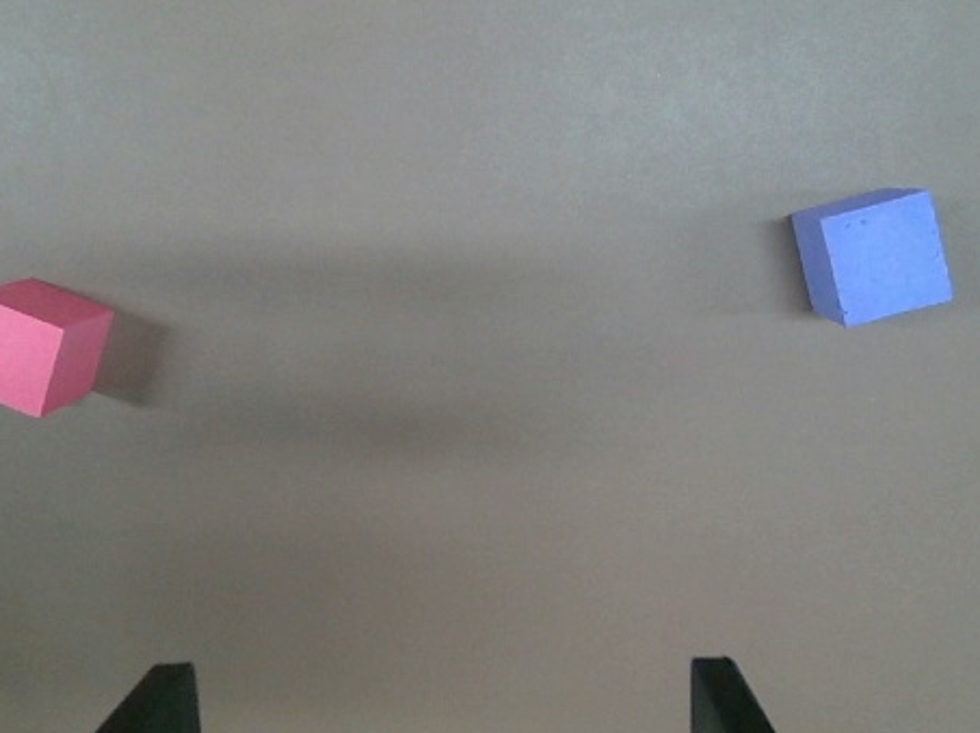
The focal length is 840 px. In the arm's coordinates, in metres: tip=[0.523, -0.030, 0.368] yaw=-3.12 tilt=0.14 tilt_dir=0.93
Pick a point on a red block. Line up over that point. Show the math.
Red block: at (29, 349)
Spot straight below the gripper: (529, 329)
Error right in the image: about -0.290 m
Error up in the image: about 0.000 m
Image right, in the arm's axes = (cos(yaw), sin(yaw)) = (cos(-3.12), sin(-3.12)) = (-1.000, -0.022)
Image up, in the arm's axes = (-sin(yaw), cos(yaw)) = (0.022, -1.000)
Move = error right * image right + error up * image up = -0.290 * (-1.000, -0.022) + 0.000 * (0.022, -1.000) = (0.290, 0.006) m
Goal = tip + move = (0.523, -0.030) + (0.290, 0.006) = (0.813, -0.024) m
Distance to move = sqrt(0.290^2 + 0.006^2) = 0.290 m
Already lined up (within 0.02 m)? 0.290 >= 0.02, so no
